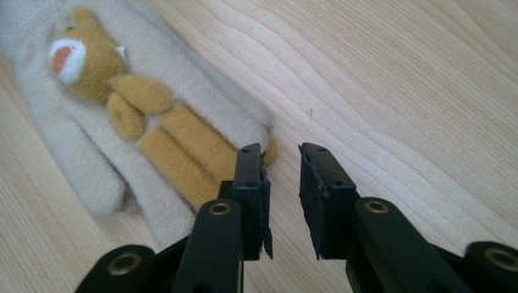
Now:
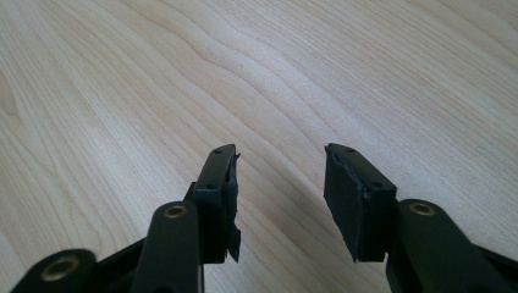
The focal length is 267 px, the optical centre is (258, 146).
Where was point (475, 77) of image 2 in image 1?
[433, 42]
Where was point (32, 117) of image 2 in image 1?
hidden
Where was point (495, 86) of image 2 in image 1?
[446, 49]
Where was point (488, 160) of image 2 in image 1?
[438, 102]
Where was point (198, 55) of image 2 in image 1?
[216, 18]
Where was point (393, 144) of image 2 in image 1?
[371, 89]
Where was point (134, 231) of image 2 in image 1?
hidden
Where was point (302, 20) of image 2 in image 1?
out of view
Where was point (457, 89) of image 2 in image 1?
[419, 51]
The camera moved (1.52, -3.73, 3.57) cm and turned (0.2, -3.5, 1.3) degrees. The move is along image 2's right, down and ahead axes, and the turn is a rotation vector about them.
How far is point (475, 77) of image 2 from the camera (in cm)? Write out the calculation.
Match in image 1: (433, 42)
Lens distortion: small
With the camera's turn undone = (433, 42) rotated by (-0.2, 3.5, -1.3) degrees = (454, 34)
Shift in y = 34 − 77 = -43 px
Pixels from centre = 34 − 146 = -112 px
Depth = (focal length × move down − pixels from centre × move ahead) ÷ shift = (267 × (-3.73) − (-112) × 3.57) ÷ (-43) = (-995.91 − (-399.84)) ÷ (-43) = -596.07 ÷ (-43) = 13.9 cm
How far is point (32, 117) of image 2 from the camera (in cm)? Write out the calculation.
Match in image 1: hidden, so can't triangulate
Depth by eye ≈ 16.2 cm
